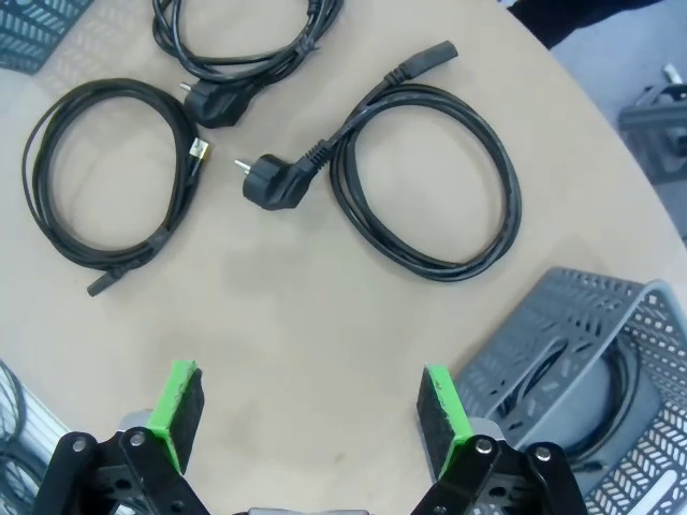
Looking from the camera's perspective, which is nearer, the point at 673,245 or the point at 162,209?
the point at 162,209

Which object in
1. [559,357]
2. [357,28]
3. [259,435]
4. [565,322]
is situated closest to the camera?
[559,357]

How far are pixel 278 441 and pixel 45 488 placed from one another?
0.939 feet

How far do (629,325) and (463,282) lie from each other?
169mm

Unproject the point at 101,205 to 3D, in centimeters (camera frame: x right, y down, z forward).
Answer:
(-20.7, -5.2, 28.7)

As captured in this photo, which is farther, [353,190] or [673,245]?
[673,245]

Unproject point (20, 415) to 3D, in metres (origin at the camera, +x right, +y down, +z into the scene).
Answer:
(-0.558, 0.258, 0.472)

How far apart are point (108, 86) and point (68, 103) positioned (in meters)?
0.05

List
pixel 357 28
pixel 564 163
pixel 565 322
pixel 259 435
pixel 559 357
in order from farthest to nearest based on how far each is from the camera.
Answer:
pixel 259 435
pixel 564 163
pixel 357 28
pixel 565 322
pixel 559 357

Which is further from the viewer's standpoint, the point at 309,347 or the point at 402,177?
the point at 309,347

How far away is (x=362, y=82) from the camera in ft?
0.92

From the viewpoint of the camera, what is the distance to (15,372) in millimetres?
311

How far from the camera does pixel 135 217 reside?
0.29 m

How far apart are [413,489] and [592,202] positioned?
12.90 inches

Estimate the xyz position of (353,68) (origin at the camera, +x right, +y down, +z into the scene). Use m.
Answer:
(0.008, -0.155, 0.279)

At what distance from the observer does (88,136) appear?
27.6 cm

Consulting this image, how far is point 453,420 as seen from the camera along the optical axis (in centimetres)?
10.6

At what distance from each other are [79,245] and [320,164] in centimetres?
21.5

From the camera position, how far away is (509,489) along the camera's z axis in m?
0.09

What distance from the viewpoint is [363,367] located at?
0.32 meters

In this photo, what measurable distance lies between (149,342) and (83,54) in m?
0.27

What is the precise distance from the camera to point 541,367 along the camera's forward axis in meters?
0.24

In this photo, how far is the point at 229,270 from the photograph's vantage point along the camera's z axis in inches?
11.89
